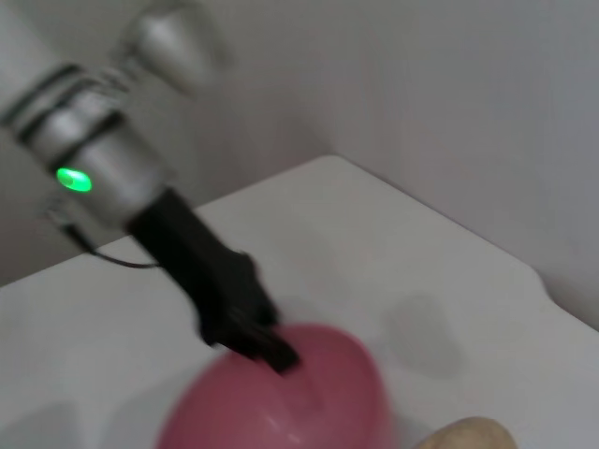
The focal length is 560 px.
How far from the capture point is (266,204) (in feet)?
2.55

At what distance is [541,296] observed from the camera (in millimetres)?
525

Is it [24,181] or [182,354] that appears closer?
[182,354]

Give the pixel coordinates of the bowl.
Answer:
(282, 398)

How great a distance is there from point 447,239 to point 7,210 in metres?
0.68

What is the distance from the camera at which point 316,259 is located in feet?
2.10

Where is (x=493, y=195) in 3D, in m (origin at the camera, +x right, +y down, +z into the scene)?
(0.184, -0.030, 0.558)

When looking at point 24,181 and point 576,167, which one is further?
point 24,181

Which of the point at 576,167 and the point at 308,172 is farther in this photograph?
the point at 308,172

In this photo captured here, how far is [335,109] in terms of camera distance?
2.520 ft

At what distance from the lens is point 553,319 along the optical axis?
0.50 meters

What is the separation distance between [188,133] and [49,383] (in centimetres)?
55.6

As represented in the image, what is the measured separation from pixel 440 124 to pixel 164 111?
549mm

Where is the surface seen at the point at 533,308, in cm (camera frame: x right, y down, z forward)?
(20.5, 7.4, 51.5)

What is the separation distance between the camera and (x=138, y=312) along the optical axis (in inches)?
24.28

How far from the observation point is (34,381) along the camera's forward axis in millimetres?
554

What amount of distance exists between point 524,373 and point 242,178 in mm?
733

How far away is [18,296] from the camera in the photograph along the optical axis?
2.269ft
